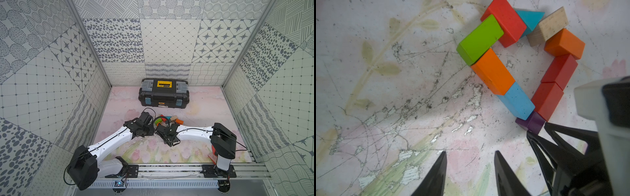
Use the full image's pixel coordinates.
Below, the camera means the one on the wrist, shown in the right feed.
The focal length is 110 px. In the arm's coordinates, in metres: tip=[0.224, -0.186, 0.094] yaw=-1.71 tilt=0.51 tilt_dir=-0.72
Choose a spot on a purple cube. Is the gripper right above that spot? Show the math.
Purple cube: at (532, 123)
Going straight down, the gripper lands at: (455, 127)
Offset right in the image ≈ 0.121 m
Offset up in the image ≈ 0.005 m
Image right, in the arm's axes = (cos(yaw), sin(yaw)) = (cos(-1.71), sin(-1.71)) = (-0.139, -0.990)
Image up, in the arm's axes = (-sin(yaw), cos(yaw)) = (0.990, -0.139)
Move = offset right * image right + offset up * image up = 0.121 * (-0.139, -0.990) + 0.005 * (0.990, -0.139) = (-0.012, -0.120) m
Goal = tip + move = (0.224, -0.186) + (-0.012, -0.120) = (0.212, -0.306) m
Length of the move = sqrt((-0.012)^2 + (-0.120)^2) = 0.121 m
Lined up (within 0.02 m)? 0.121 >= 0.02, so no
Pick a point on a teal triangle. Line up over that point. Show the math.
Teal triangle: at (530, 18)
Going straight down, the gripper lands at: (455, 127)
Offset right in the image ≈ 0.106 m
Offset up in the image ≈ 0.154 m
Image right, in the arm's axes = (cos(yaw), sin(yaw)) = (cos(-1.71), sin(-1.71)) = (-0.139, -0.990)
Image up, in the arm's axes = (-sin(yaw), cos(yaw)) = (0.990, -0.139)
Move = offset right * image right + offset up * image up = 0.106 * (-0.139, -0.990) + 0.154 * (0.990, -0.139) = (0.138, -0.126) m
Goal = tip + move = (0.224, -0.186) + (0.138, -0.126) = (0.362, -0.312) m
Length of the move = sqrt(0.138^2 + (-0.126)^2) = 0.187 m
Lined up to begin with (within 0.02 m)? 0.187 >= 0.02, so no
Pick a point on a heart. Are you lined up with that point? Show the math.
Heart: at (518, 100)
Going straight down, the gripper lands at: (455, 127)
Offset right in the image ≈ 0.091 m
Offset up in the image ≈ 0.041 m
Image right, in the arm's axes = (cos(yaw), sin(yaw)) = (cos(-1.71), sin(-1.71)) = (-0.139, -0.990)
Image up, in the arm's axes = (-sin(yaw), cos(yaw)) = (0.990, -0.139)
Move = offset right * image right + offset up * image up = 0.091 * (-0.139, -0.990) + 0.041 * (0.990, -0.139) = (0.028, -0.096) m
Goal = tip + move = (0.224, -0.186) + (0.028, -0.096) = (0.252, -0.282) m
Length of the move = sqrt(0.028^2 + (-0.096)^2) = 0.100 m
Lined up (within 0.02 m)? 0.100 >= 0.02, so no
